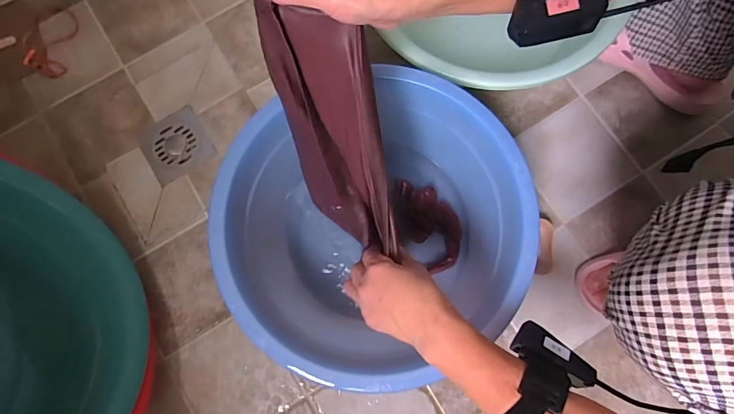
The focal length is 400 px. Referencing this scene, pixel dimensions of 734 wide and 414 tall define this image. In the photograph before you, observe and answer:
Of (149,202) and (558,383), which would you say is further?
(149,202)

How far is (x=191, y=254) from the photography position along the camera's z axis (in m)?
0.606

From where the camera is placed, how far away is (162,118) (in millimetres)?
648

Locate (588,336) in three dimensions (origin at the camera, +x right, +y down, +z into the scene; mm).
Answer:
(320, 187, 579)

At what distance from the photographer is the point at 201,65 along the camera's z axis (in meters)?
0.656

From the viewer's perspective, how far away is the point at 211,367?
1.893ft

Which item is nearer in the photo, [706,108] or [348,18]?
[348,18]

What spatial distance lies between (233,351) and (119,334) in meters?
0.148

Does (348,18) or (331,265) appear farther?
(331,265)

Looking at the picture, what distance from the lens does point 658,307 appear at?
0.250 m

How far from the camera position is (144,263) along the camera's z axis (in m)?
0.604

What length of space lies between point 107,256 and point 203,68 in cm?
32.4

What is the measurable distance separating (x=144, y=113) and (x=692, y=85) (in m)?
0.844

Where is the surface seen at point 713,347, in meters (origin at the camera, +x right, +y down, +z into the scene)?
(0.199, 0.080, 0.230)

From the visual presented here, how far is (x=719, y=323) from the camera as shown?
0.227 meters

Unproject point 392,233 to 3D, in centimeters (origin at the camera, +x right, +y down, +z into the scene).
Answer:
(2.7, 2.8, 42.6)

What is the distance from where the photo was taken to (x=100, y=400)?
1.534 feet

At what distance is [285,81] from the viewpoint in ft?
1.293

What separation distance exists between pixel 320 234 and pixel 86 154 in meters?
0.398

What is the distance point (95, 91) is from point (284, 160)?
1.159 feet

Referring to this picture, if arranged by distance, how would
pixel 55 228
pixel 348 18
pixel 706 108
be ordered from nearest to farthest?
pixel 348 18, pixel 55 228, pixel 706 108

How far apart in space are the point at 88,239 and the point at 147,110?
0.225 m

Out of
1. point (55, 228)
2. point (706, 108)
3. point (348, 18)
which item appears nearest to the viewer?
point (348, 18)
